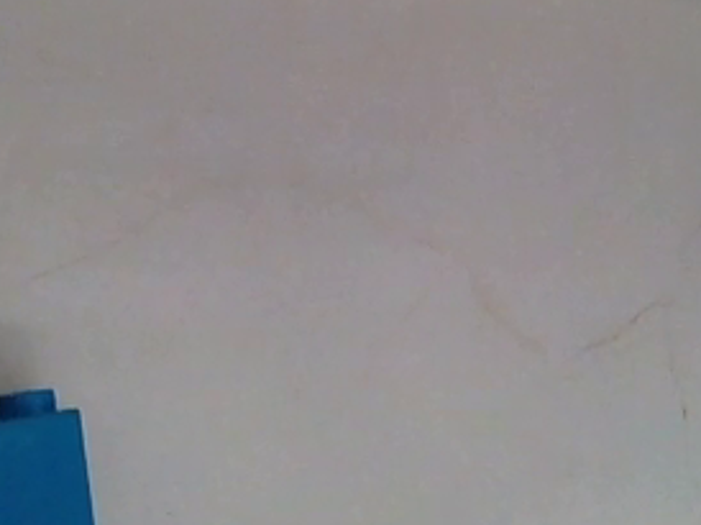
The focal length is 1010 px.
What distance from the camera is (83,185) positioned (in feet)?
0.805

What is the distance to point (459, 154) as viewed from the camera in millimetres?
303

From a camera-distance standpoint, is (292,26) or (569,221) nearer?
(292,26)

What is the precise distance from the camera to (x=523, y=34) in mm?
322

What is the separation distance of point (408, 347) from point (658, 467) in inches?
3.85

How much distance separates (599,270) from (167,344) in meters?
0.145

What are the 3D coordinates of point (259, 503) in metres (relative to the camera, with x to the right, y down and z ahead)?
(-0.023, 0.060, 0.258)

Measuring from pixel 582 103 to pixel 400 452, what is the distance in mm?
130

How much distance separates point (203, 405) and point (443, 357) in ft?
0.241

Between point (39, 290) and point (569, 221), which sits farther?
point (569, 221)

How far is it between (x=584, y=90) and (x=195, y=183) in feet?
0.466

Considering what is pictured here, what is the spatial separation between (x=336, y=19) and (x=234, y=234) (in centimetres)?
7.3

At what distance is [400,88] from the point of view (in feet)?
0.970

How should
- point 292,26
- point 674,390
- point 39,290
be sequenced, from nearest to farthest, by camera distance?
point 39,290, point 292,26, point 674,390

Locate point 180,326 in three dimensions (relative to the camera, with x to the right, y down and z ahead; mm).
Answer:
(-43, 16, 253)

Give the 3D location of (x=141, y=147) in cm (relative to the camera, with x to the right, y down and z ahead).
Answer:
(-5.3, -3.0, 25.4)

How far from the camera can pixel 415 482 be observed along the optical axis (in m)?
0.281

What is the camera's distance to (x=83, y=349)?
241 mm

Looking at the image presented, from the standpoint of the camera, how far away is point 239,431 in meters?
0.258

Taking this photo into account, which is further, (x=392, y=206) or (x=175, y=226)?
(x=392, y=206)

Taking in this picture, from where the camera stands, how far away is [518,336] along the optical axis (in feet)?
0.998

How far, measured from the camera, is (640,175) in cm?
33.8

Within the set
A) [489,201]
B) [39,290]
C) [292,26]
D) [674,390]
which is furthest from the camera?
[674,390]
